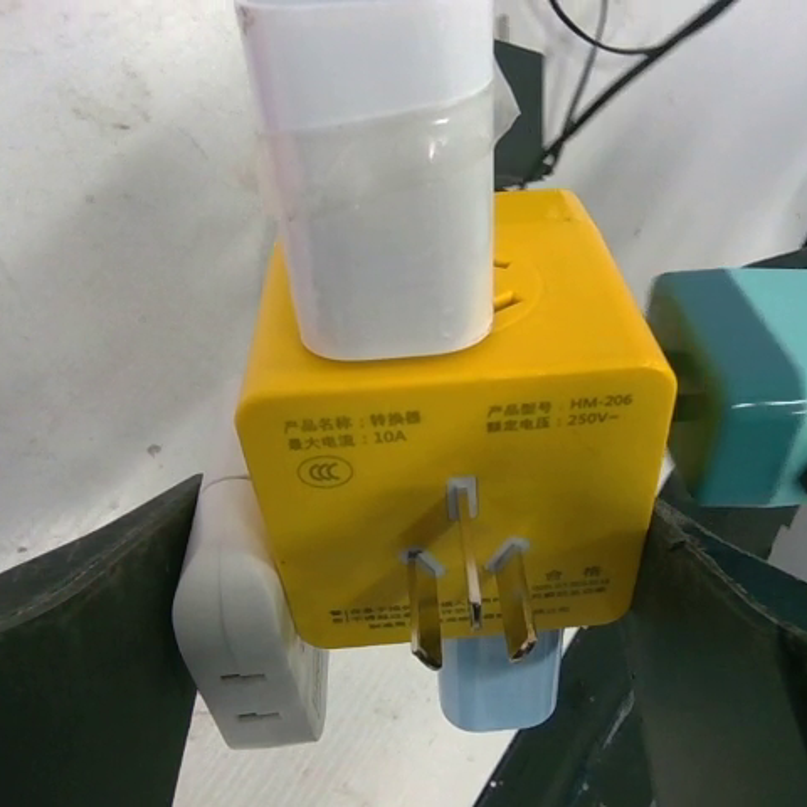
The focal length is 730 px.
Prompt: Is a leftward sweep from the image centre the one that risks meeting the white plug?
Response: Yes.

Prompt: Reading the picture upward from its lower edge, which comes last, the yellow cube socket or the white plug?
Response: The yellow cube socket.

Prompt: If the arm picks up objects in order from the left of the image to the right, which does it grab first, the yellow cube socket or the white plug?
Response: The white plug.

